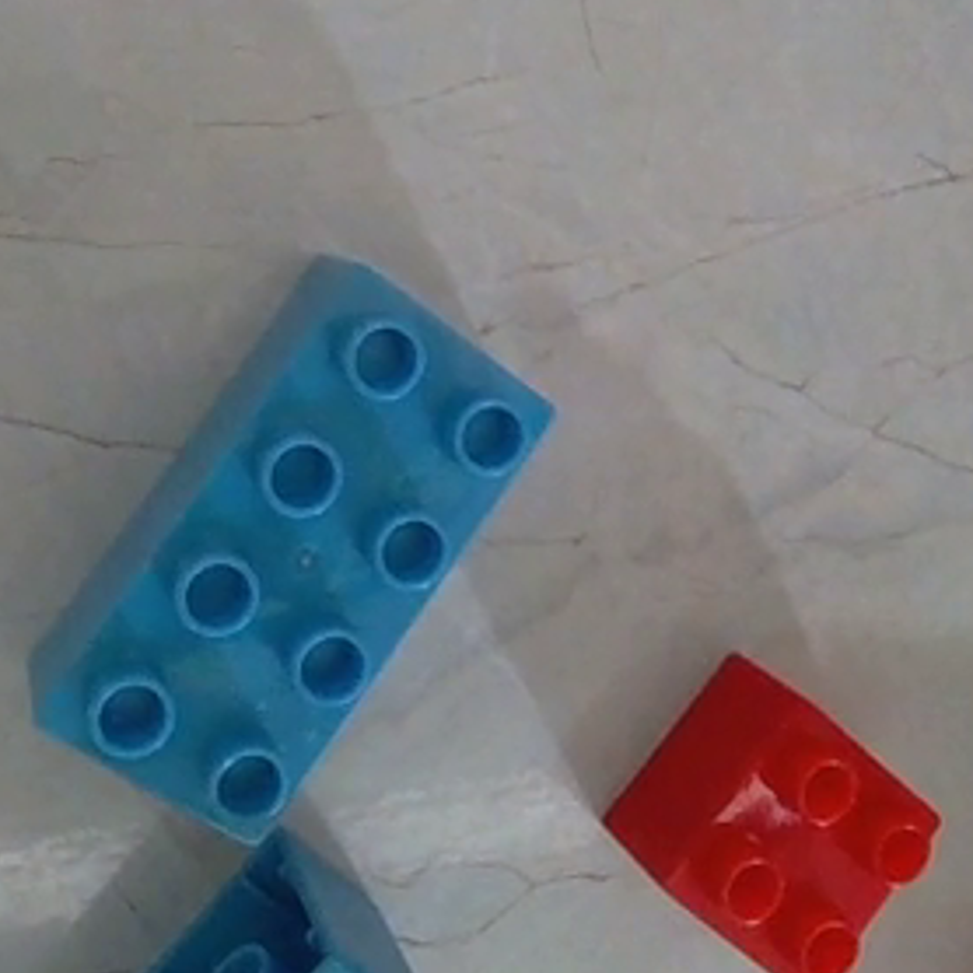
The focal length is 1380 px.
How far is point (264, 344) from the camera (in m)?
0.169
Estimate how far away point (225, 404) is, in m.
0.168
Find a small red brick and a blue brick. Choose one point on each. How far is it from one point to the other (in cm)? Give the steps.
Small red brick: at (775, 820), depth ≈ 18.1 cm
Blue brick: at (299, 582), depth ≈ 16.0 cm
Gap in the image plane ≈ 7.1 cm
Depth gap = 18.1 - 16.0 = 2.1 cm
Distance = sqrt(gap in the image plane^2 + depth gap^2) = sqrt(7.1^2 + 2.1^2) = 7.4 cm
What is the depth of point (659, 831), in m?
0.186
